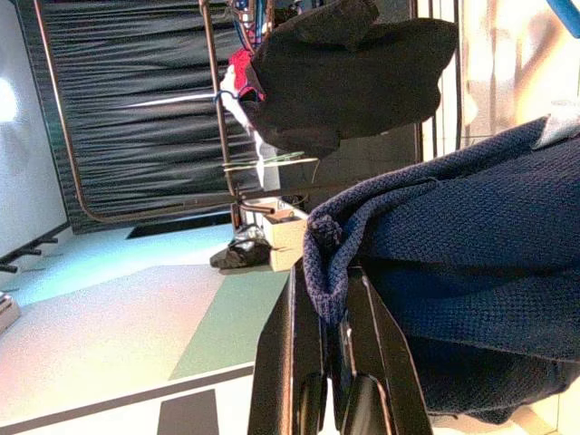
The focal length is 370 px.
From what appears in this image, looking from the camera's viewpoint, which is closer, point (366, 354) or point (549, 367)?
point (366, 354)

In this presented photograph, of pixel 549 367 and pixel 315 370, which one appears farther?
pixel 549 367

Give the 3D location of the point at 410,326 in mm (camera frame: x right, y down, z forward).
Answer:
(30, 28, 92)

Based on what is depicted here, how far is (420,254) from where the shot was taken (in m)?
0.09

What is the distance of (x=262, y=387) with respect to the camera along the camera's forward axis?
62 millimetres

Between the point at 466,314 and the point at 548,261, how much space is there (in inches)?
0.92

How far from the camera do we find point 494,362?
0.10 m

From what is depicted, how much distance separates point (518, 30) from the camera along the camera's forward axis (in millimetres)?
972

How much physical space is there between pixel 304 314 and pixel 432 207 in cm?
4.3

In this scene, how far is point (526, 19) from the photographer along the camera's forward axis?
951 millimetres

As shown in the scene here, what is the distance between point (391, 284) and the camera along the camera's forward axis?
96 mm

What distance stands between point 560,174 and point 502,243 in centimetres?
2.6

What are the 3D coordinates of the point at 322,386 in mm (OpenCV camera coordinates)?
(5, 30, 65)

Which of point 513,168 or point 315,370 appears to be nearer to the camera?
point 315,370

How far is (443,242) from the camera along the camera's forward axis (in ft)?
0.29

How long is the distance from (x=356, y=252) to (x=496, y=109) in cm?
115.9

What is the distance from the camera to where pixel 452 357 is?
98 mm

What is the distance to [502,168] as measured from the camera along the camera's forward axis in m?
0.10

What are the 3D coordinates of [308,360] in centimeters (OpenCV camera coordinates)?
(0.3, 2.6, 6.6)

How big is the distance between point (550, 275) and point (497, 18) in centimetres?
122.2

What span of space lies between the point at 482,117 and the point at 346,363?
1222 millimetres
